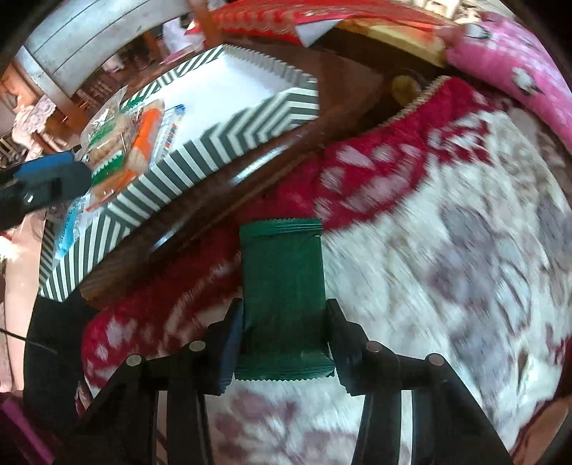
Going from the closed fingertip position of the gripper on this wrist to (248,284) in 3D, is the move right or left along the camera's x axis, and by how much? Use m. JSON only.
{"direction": "left", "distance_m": 0.019}

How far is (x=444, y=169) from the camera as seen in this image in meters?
0.137

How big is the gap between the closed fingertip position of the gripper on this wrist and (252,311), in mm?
24

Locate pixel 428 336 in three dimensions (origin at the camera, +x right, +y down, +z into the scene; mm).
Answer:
(86, 52, 100)

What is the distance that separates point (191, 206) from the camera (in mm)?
153

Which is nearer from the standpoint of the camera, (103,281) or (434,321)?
(434,321)

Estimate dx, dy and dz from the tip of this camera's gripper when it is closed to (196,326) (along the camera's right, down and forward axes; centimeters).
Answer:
(-5.9, 1.7, 0.4)

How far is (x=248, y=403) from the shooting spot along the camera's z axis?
10.7cm

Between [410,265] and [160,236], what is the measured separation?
0.573 ft

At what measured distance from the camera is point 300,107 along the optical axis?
0.138m

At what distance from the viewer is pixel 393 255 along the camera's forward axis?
11.9cm

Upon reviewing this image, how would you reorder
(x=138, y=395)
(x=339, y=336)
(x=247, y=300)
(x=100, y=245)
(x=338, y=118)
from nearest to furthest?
(x=138, y=395), (x=339, y=336), (x=247, y=300), (x=100, y=245), (x=338, y=118)

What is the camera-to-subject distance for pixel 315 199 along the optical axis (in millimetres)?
152

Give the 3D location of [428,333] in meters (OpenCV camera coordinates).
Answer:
(0.086, 0.051, 0.101)

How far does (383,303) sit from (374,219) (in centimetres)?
5.2

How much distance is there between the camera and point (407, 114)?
7.15 inches

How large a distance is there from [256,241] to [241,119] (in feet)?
0.266

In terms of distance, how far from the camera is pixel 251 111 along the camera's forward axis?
0.403 feet

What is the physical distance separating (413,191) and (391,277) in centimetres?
6.5

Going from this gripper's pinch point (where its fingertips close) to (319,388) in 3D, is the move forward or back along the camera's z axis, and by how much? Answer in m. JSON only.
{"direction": "back", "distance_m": 0.025}

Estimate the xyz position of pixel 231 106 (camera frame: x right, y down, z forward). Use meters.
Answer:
(-0.050, -0.139, 0.181)

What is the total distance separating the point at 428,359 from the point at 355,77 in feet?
0.840

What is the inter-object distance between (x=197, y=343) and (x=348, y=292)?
0.086m

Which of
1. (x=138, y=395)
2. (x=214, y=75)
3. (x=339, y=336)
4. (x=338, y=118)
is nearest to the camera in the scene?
(x=138, y=395)

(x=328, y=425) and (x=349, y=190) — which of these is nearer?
(x=328, y=425)

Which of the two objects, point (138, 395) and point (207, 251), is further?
point (207, 251)

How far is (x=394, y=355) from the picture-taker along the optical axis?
0.067 meters
